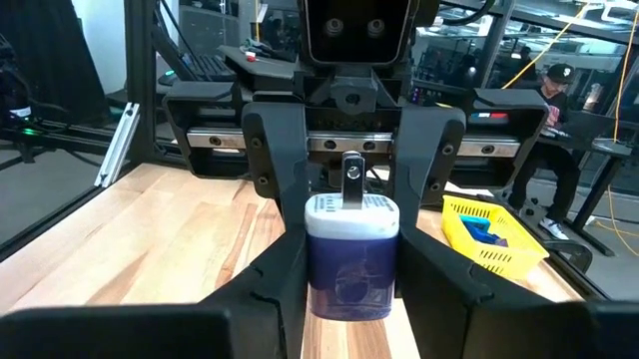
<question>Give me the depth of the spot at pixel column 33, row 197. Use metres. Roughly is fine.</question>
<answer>about 0.48 m</answer>
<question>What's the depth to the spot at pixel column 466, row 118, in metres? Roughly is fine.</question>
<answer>about 0.16 m</answer>
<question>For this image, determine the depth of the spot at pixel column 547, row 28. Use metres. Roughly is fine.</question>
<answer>about 3.31 m</answer>
